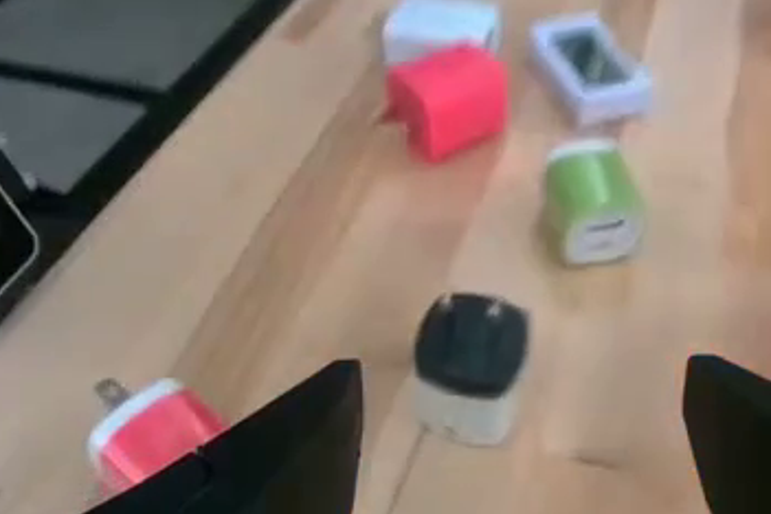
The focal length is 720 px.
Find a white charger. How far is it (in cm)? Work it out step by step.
Position in the image: (436, 20)
Opposite edges: (383, 31), (500, 15)
Size in pixels = √((500 - 383)² + (31 - 15)²) = 118 px
Real size ≈ 5.5 cm
Distance from the camera = focal length · real size / size in pixels = 720 · 5.5 / 118 = 33.6 cm
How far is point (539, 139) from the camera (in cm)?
30.6
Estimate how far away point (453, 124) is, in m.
0.28
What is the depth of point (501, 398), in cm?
19.3
